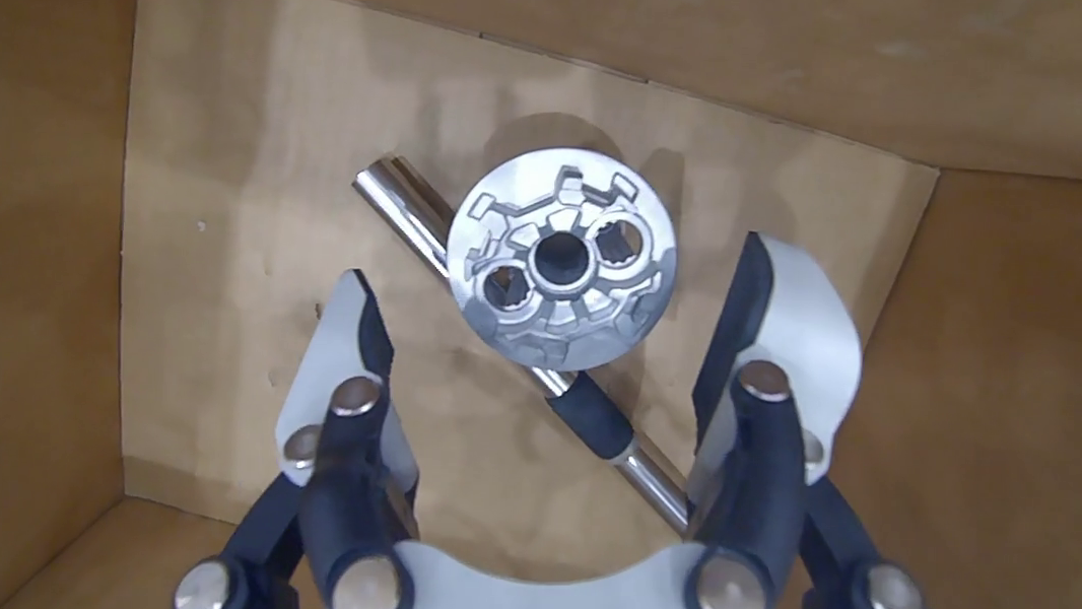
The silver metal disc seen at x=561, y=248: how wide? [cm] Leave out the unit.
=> 5.8
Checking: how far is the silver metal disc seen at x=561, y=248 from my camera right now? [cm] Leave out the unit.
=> 12.7
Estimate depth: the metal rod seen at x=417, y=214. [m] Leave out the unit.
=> 0.158
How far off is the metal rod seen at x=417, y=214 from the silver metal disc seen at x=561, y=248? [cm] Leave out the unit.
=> 5.7
